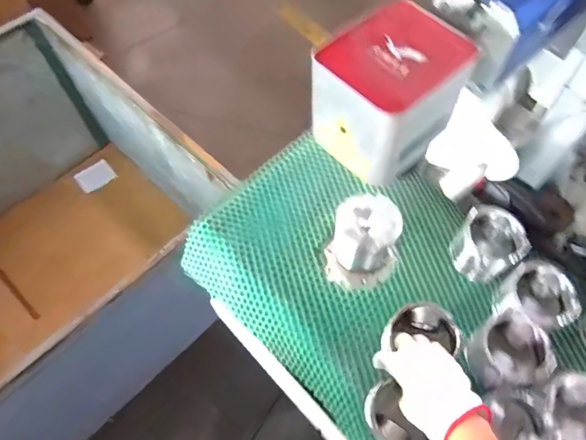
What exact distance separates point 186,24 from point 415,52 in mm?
2041

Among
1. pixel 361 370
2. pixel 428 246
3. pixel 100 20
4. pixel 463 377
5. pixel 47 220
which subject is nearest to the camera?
pixel 463 377

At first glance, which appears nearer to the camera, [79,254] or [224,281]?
[224,281]

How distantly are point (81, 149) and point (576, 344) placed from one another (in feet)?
4.94

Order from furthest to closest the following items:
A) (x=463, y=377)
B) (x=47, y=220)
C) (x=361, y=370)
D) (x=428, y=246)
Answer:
(x=47, y=220) → (x=428, y=246) → (x=361, y=370) → (x=463, y=377)

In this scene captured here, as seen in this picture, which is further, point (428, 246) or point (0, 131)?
point (0, 131)

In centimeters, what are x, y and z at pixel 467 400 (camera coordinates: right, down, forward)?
(19.3, 19.9, 48.1)

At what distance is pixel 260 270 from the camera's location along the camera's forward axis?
72.5cm

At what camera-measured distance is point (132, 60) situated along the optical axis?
2.13 m

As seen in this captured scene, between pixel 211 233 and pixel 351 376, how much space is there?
12.67 inches

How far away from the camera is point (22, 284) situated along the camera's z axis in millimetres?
1307

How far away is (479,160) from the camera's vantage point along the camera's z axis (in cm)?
55.0

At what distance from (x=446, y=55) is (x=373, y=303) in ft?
1.35

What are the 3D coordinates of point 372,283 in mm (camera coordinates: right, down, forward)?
(129, 103, 717)

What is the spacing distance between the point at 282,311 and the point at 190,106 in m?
1.67

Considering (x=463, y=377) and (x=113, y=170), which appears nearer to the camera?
(x=463, y=377)

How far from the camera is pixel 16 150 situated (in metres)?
1.37

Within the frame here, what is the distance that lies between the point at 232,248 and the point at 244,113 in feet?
4.98

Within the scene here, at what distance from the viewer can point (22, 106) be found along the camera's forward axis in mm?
1309

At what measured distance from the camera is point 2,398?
731 mm

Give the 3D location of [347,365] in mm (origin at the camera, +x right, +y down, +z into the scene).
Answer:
(79, 210, 644)

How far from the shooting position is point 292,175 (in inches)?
32.03

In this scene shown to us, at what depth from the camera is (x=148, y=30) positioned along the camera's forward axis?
2.17 meters
